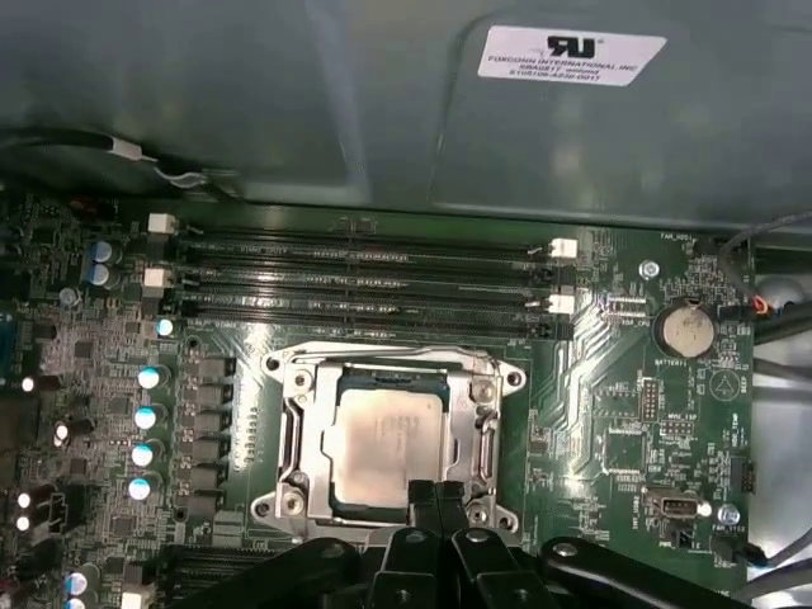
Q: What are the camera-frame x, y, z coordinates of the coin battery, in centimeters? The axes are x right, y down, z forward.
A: [10.9, 0.8, 19.3]
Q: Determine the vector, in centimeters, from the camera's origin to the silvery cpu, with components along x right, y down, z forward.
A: [-0.6, 4.8, 18.7]
